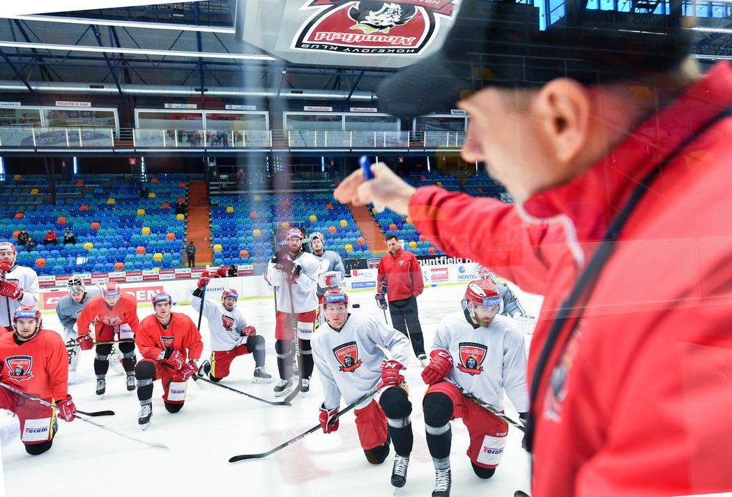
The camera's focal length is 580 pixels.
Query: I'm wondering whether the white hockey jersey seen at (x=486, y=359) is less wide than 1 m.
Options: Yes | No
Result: Yes
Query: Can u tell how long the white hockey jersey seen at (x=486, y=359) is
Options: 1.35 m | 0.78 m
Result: 0.78 m
